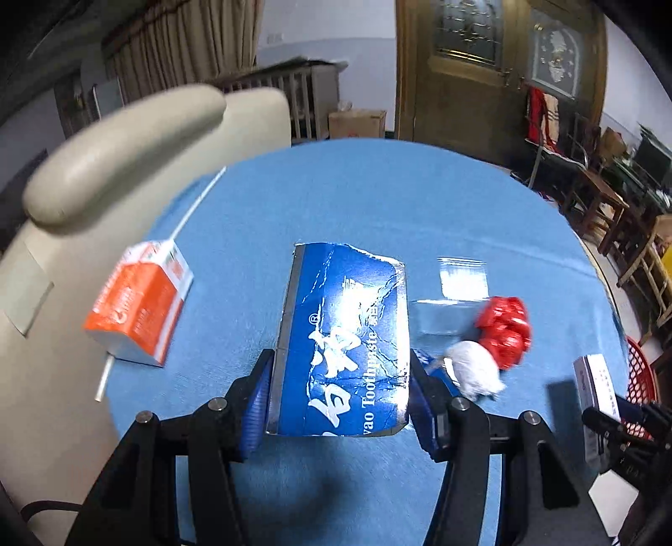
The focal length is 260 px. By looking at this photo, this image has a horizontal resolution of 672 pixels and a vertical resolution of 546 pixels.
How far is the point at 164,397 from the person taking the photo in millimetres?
204

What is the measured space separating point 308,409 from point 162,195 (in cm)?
55.8

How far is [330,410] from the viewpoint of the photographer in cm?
8.8

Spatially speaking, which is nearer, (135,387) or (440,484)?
(440,484)

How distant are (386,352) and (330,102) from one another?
239.1 centimetres

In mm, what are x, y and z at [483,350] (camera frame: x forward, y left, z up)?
(188, -124, -53)

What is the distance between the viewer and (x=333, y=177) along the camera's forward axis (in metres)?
0.47

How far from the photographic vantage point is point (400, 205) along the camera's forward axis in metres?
0.40

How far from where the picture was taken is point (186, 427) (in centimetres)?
6.6

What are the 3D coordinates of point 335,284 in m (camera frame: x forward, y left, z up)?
(0.112, 0.000, 0.001)

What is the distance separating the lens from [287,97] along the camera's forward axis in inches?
64.11

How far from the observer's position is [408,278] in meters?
0.29

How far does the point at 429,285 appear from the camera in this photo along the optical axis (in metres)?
0.28

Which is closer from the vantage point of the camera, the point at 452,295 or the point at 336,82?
the point at 452,295

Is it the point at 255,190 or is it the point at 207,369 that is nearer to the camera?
the point at 207,369

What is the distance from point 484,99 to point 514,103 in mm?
316

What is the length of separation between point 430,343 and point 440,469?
0.12 meters

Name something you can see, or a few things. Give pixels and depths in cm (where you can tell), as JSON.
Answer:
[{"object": "beige armchair", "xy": [105, 167]}, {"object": "blue round table", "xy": [356, 201], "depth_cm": 40.8}, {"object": "orange milk carton", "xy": [138, 303], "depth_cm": 20.0}, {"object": "torn blue toothpaste box", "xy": [342, 335], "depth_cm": 10.2}]
